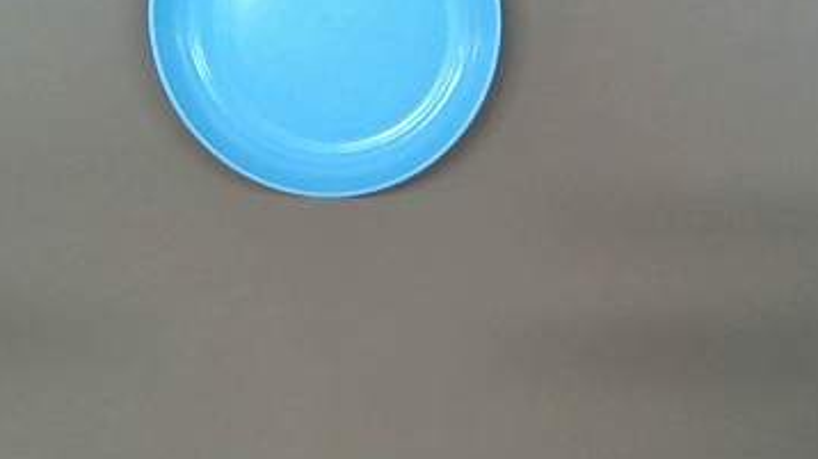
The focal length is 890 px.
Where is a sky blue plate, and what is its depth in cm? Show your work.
Location: (323, 14)
Endpoints: (149, 19), (501, 19)
Span in pixels = 501 − 149 = 352 px
Real span ≈ 20.1 cm
Distance from the camera = focal length × real span / span in pixels = 890 × 20.1 / 352 = 50.8 cm
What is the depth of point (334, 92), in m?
0.526
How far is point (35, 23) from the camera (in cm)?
52.2
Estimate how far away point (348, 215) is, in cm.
54.9
